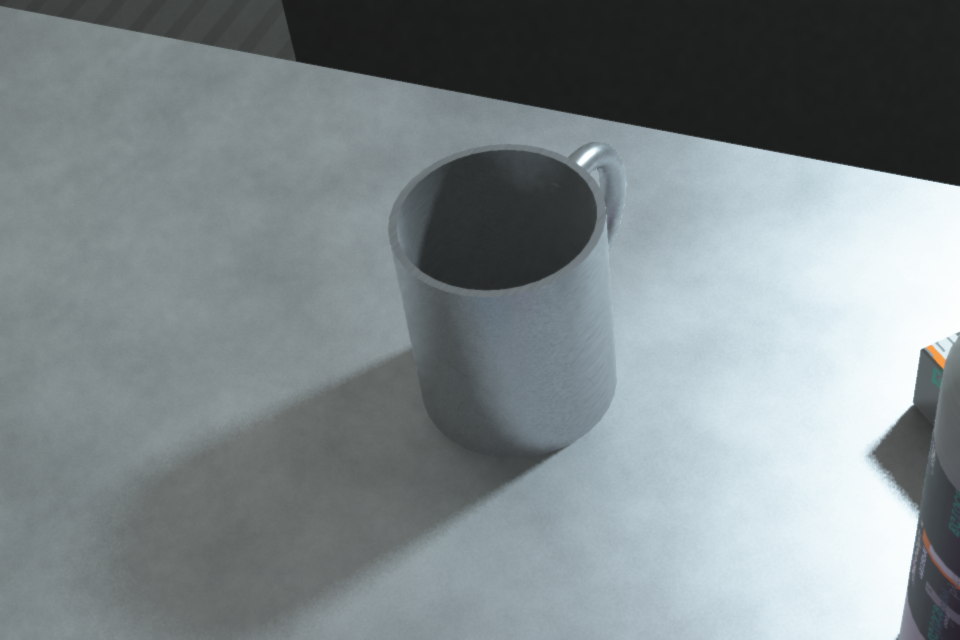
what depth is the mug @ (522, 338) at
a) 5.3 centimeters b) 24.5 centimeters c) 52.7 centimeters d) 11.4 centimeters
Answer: c)
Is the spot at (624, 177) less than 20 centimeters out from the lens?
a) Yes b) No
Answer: b)
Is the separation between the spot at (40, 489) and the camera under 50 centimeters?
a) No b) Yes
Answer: a)
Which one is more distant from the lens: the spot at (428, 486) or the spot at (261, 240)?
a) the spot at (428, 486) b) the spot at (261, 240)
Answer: b)
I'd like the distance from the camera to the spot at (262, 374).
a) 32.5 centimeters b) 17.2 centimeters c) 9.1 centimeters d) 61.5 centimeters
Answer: d)
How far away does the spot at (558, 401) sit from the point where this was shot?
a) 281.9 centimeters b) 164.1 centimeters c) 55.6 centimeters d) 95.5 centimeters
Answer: c)
